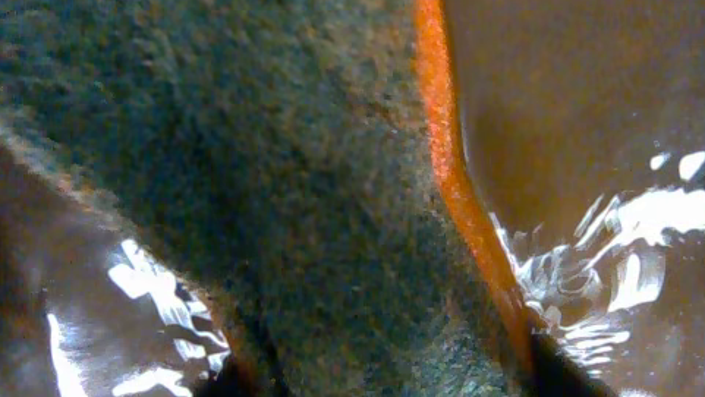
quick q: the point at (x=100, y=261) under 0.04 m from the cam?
no
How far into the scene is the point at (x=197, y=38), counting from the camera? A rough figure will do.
0.08 m.
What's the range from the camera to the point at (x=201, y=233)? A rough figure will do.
About 0.09 m.
